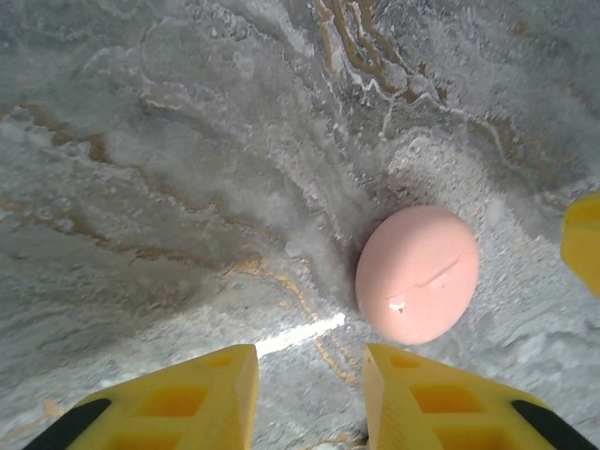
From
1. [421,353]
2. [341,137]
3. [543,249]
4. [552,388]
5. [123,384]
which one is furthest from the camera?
[552,388]

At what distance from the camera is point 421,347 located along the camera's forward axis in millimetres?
158

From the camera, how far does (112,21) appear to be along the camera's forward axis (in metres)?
0.08

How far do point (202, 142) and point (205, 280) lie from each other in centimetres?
3.9

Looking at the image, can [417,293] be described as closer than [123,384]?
No

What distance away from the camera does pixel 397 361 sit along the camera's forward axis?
0.08 m

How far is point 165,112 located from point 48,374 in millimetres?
73

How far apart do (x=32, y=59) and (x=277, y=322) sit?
94 mm

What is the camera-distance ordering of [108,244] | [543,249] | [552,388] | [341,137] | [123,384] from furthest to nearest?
[552,388] > [543,249] > [341,137] > [108,244] > [123,384]

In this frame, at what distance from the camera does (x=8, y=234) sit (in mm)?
83

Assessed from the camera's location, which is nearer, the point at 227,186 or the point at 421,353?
the point at 227,186

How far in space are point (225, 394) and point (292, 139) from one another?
0.238 ft

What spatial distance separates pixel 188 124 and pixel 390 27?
2.85 inches

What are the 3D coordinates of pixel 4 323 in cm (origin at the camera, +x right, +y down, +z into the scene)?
(-7.1, 2.3, 8.6)

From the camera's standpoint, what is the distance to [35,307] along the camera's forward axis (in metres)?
0.09

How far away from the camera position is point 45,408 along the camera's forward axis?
0.09m

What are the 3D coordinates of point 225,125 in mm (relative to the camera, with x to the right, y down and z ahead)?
(-22, -27, 100)

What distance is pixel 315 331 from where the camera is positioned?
12.9 centimetres

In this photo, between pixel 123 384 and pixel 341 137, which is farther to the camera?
pixel 341 137

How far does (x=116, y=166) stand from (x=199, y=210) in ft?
0.08

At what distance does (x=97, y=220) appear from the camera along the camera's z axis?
90mm

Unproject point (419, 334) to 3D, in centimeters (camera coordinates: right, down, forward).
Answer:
(4.0, 3.8, 12.7)

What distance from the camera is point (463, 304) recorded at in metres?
0.13
